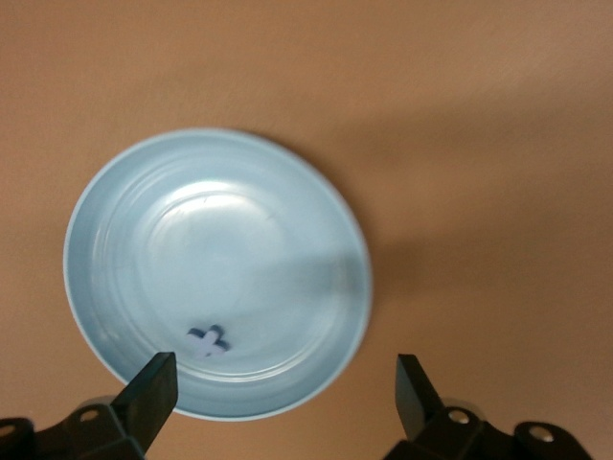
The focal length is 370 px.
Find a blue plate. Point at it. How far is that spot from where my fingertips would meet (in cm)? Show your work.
Where the fingertips would meet: pixel (286, 374), depth ≈ 16.4 cm
Blue plate: pixel (115, 240), depth ≈ 25.3 cm
Forward = object depth - fingertip depth = 25.3 - 16.4 = 8.9 cm
Right of the fingertips ≈ -12.3 cm
Down from the fingertips ≈ -5.8 cm
Straight-line distance = √(forward² + right² + down²) = √(8.9² + (-12.3)² + (-5.8)²) = 16.3 cm
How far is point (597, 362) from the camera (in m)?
0.26
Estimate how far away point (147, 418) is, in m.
0.12
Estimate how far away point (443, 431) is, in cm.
9.8
